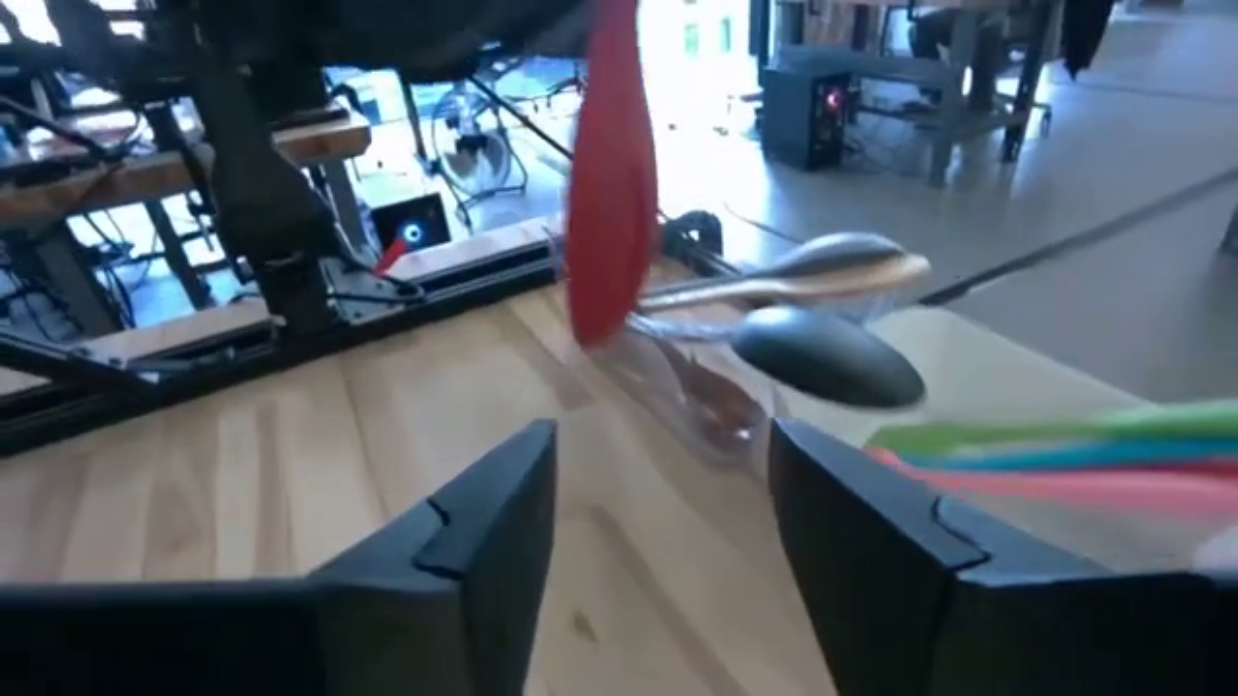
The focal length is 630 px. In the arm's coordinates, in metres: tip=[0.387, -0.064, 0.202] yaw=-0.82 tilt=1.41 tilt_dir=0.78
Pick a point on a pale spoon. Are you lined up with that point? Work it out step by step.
Pale spoon: at (852, 263)
Where the gripper would land if lowered straight down: below the image
Gap right in the image ≈ 0.120 m
Gap up in the image ≈ 0.275 m
Image right, in the arm's axes = (cos(yaw), sin(yaw)) = (cos(-0.82), sin(-0.82)) = (0.682, -0.731)
Image up, in the arm's axes = (-sin(yaw), cos(yaw)) = (0.731, 0.682)
Move = gap right · image right + gap up · image up = 0.120 · (0.682, -0.731) + 0.275 · (0.731, 0.682) = (0.283, 0.100) m
Target = tip + move = (0.387, -0.064) + (0.283, 0.100) = (0.670, 0.036) m
Distance to move = √(0.283² + 0.100²) = 0.300 m
Lined up (within 0.02 m)? 0.300 ≥ 0.02, so no
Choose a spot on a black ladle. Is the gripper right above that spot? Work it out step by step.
Black ladle: at (823, 358)
Where the gripper would land if lowered straight down: below the image
Gap right in the image ≈ 0.070 m
Gap up in the image ≈ 0.157 m
Image right, in the arm's axes = (cos(yaw), sin(yaw)) = (cos(-0.82), sin(-0.82)) = (0.682, -0.731)
Image up, in the arm's axes = (-sin(yaw), cos(yaw)) = (0.731, 0.682)
Move = gap right · image right + gap up · image up = 0.070 · (0.682, -0.731) + 0.157 · (0.731, 0.682) = (0.163, 0.056) m
Target = tip + move = (0.387, -0.064) + (0.163, 0.056) = (0.550, -0.008) m
Distance to move = √(0.163² + 0.056²) = 0.172 m
Lined up (within 0.02 m)? 0.172 ≥ 0.02, so no
